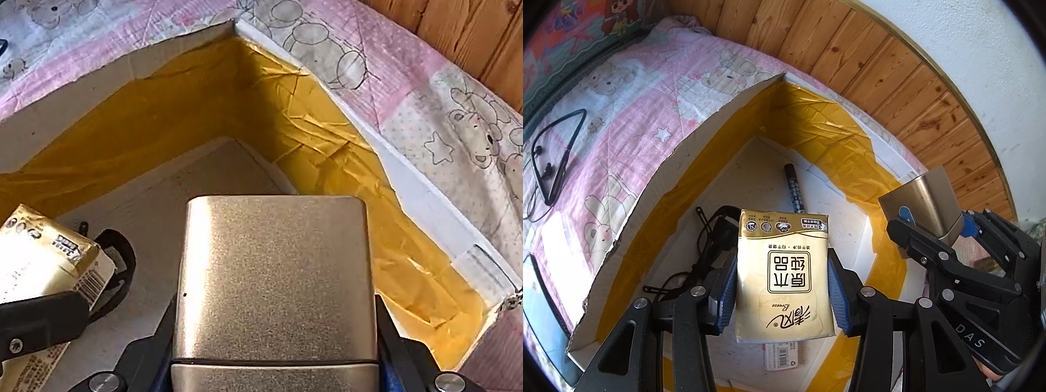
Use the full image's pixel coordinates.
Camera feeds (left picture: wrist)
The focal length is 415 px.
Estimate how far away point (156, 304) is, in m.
0.26
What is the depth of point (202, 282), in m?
0.09
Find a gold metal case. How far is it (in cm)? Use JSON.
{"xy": [273, 298], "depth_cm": 8.9}
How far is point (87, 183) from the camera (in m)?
0.26
